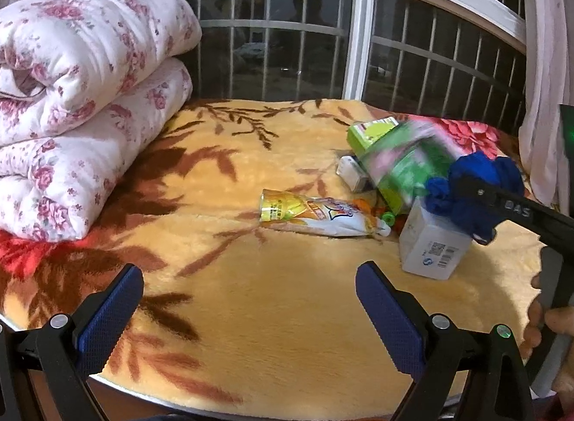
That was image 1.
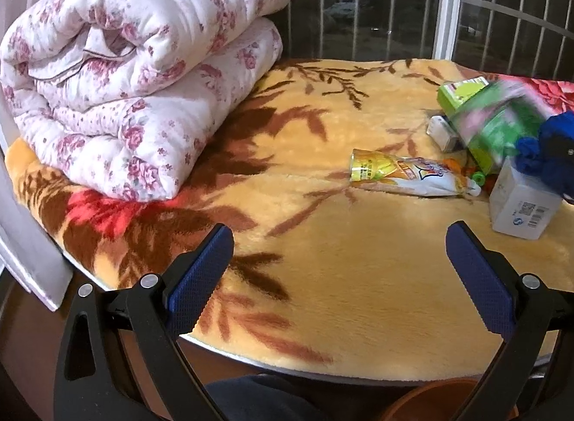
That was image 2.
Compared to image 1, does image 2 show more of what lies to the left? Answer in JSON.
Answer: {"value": "yes"}
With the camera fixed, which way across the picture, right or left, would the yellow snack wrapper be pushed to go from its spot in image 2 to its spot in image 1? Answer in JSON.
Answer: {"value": "left"}
